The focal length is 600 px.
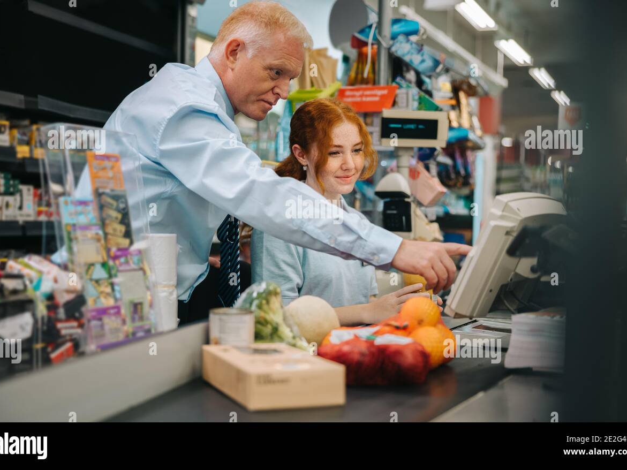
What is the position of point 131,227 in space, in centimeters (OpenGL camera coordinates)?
(-39, 2, -129)

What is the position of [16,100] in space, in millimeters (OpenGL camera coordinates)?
(-1641, 744, -3311)

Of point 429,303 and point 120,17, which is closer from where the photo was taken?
point 429,303

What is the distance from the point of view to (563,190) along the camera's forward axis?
4.92 feet

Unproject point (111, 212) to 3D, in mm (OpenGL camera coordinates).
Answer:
(-421, 46, -1251)

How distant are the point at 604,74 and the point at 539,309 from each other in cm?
93

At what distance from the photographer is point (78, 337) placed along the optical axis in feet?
3.67

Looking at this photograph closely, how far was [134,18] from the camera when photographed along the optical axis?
4095 mm

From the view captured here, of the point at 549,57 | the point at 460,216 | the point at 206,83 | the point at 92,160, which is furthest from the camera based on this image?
the point at 460,216

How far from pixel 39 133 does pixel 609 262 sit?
1090 millimetres

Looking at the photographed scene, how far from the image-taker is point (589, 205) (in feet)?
3.32

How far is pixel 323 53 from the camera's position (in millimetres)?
4000

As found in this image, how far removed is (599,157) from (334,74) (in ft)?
10.4

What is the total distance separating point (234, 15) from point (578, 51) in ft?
4.44

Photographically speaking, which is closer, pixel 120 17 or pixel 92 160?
pixel 92 160

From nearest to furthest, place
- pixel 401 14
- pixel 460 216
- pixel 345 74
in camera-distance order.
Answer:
pixel 345 74 < pixel 460 216 < pixel 401 14

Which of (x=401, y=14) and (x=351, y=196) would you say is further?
(x=401, y=14)

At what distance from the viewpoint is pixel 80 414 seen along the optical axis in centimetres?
101

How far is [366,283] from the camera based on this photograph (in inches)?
105

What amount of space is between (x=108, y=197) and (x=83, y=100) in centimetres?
298

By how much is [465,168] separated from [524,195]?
13.2 feet

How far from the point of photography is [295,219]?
63.1 inches

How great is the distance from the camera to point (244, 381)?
1.08 metres
